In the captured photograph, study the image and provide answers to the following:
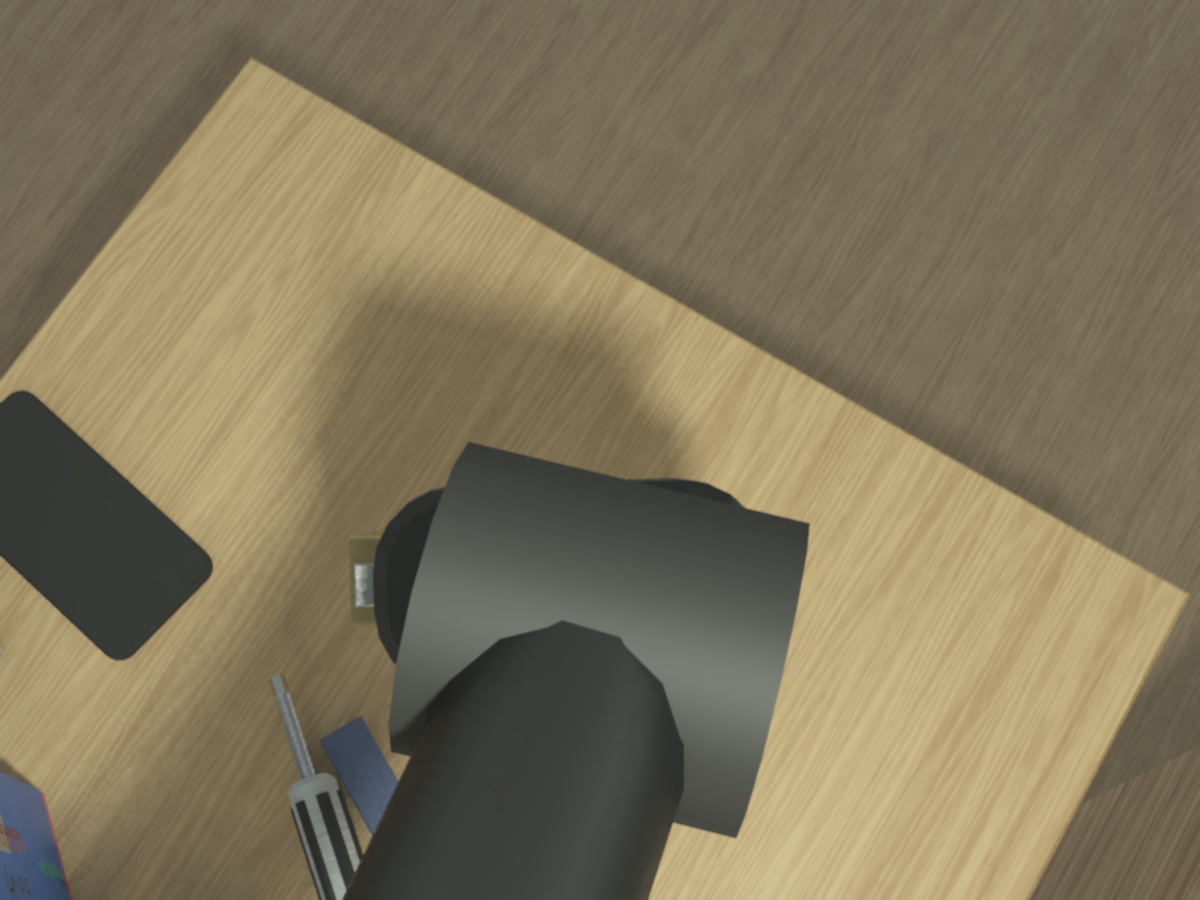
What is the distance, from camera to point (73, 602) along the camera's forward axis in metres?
0.92

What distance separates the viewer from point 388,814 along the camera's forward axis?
309mm

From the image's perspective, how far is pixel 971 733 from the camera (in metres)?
0.91

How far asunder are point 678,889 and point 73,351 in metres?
0.43

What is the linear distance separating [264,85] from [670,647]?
0.76m

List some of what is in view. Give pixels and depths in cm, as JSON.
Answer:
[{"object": "phone", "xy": [89, 533], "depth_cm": 93.0}]

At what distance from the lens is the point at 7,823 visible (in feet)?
2.66

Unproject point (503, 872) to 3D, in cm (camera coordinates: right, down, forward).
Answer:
(-1.5, 6.7, 29.0)

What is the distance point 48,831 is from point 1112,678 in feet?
1.75

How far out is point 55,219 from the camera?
2.03m

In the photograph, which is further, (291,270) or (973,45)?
(973,45)

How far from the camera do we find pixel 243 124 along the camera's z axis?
1015 millimetres

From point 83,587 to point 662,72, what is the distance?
1.33 metres

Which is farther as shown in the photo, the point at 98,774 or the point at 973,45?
the point at 973,45

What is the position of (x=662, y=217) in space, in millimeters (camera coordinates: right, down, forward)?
(70, -262, 2045)

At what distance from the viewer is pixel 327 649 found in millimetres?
921

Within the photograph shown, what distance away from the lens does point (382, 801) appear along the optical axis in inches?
34.87
